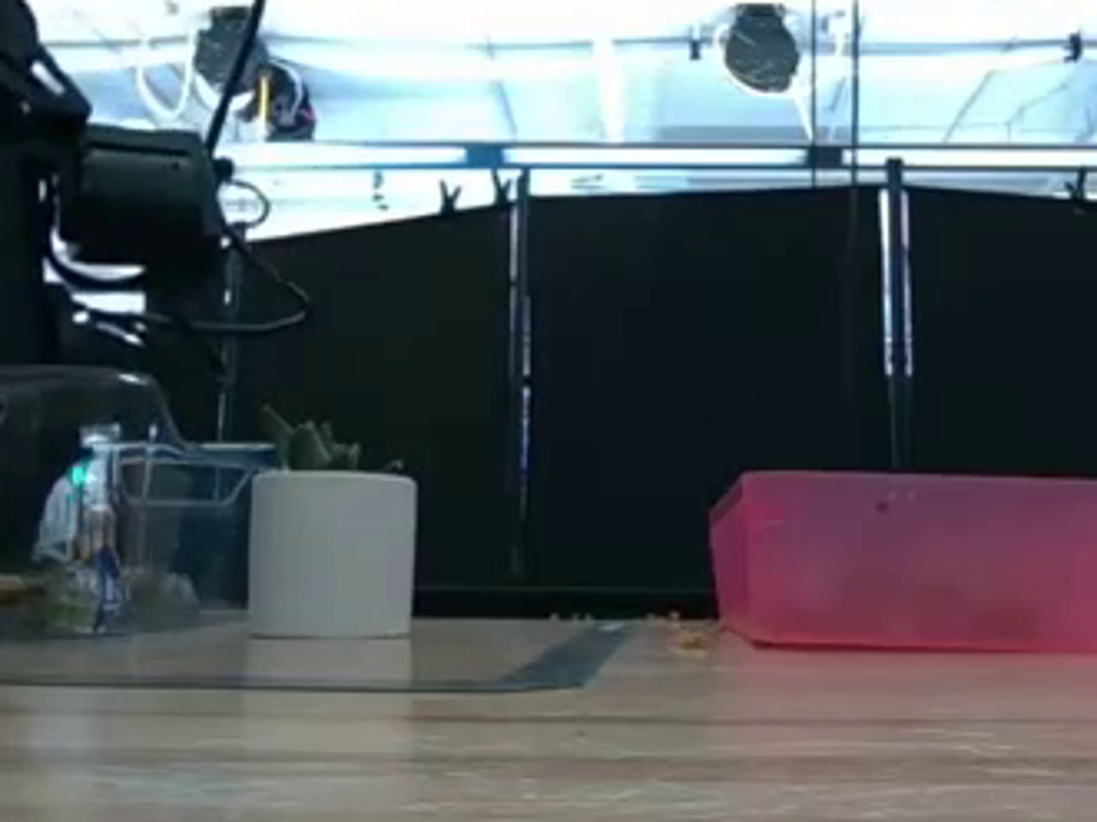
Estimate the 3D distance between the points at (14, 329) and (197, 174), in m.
0.112
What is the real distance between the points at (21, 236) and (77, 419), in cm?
11.0
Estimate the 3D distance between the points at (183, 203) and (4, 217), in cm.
7.5
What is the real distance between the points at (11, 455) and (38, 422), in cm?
5.2
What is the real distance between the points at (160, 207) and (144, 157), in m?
0.028
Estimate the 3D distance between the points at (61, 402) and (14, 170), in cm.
12.9
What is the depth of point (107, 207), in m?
0.497
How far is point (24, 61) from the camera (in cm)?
47.4
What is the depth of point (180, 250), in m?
0.524
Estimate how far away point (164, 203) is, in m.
0.511
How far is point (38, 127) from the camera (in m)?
0.491
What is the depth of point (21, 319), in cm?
47.9
